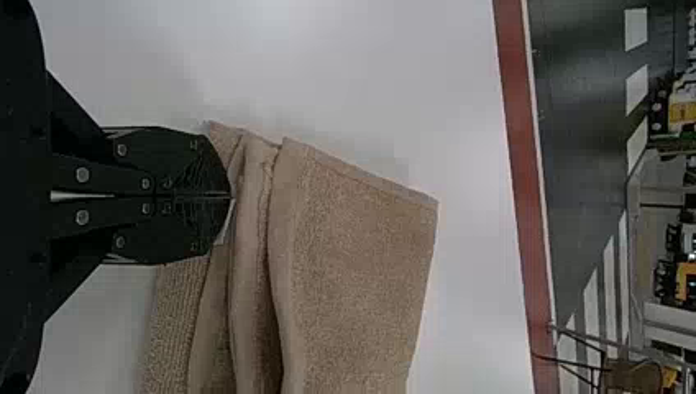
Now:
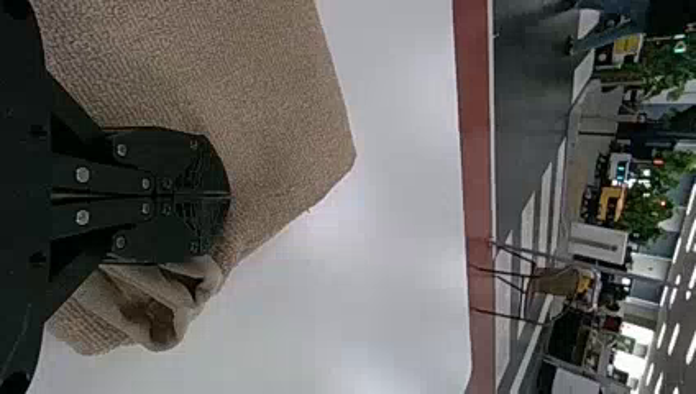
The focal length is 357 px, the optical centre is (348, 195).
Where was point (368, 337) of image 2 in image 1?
out of view
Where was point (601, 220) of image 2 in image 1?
[681, 300]
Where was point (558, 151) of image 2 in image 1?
[619, 224]
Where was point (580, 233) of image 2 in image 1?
[655, 316]
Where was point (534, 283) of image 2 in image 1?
[606, 377]
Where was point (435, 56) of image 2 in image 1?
[498, 206]
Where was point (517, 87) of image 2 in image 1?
[567, 164]
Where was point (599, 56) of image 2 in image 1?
[653, 125]
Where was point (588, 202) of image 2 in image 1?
[662, 279]
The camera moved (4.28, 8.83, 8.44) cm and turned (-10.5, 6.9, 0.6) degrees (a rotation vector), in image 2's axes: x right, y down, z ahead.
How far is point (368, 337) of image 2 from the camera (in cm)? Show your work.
Match in image 1: out of view, so can't triangulate
Depth ≈ 41.3 cm
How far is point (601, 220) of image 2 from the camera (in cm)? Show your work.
Match in image 1: (681, 300)
Lens distortion: small
With the camera's turn undone = (681, 300) rotated by (10.5, -6.9, -0.6) degrees = (600, 223)
Shift in y = 223 − 220 = 3 px, too small to triangulate
Depth ≈ 768.6 cm
